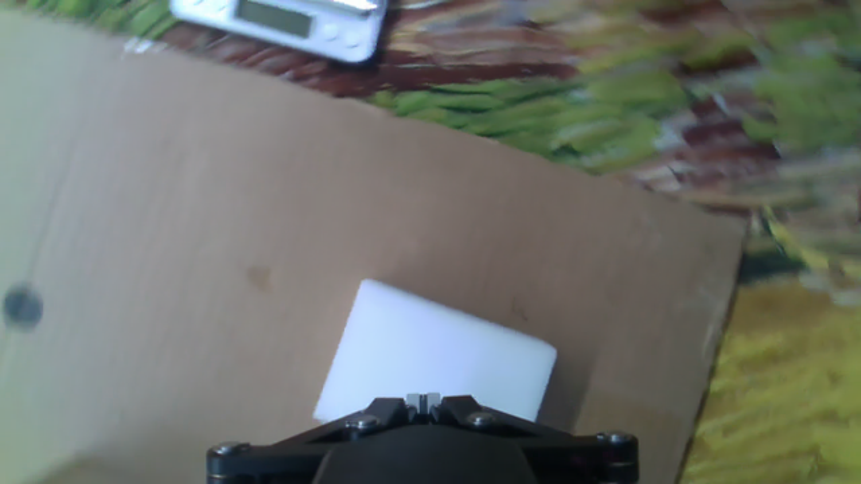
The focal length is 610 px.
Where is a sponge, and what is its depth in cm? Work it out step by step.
Location: (437, 351)
Edges: (338, 348), (535, 418)
Apparent span = √((535 - 338)² + (418 - 348)²) = 209 px
Real span ≈ 9.9 cm
Distance from the camera = focal length × real span / apparent span = 610 × 9.9 / 209 = 28.9 cm
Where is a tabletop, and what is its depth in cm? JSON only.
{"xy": [202, 230], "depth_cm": 31.7}
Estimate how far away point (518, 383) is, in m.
0.284
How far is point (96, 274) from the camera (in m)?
0.316
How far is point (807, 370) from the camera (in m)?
0.325
